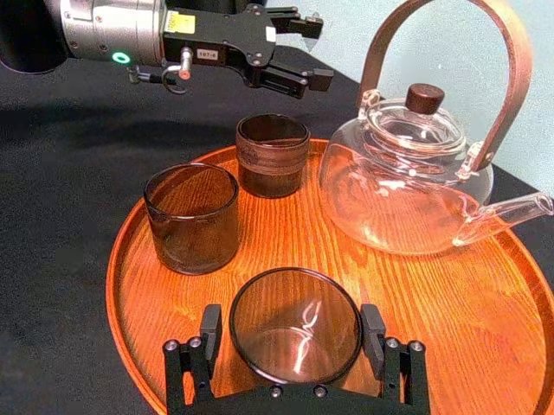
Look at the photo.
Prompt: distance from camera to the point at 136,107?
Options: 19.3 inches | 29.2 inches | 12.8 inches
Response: 19.3 inches

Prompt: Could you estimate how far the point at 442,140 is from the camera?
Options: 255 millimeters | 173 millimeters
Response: 255 millimeters

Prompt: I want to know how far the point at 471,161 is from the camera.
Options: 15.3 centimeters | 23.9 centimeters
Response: 23.9 centimeters

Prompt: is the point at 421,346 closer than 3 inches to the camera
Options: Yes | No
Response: No

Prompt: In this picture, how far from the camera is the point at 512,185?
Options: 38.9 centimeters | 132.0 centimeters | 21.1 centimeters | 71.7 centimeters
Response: 38.9 centimeters

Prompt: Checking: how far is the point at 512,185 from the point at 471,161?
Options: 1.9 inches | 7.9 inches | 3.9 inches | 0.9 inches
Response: 7.9 inches

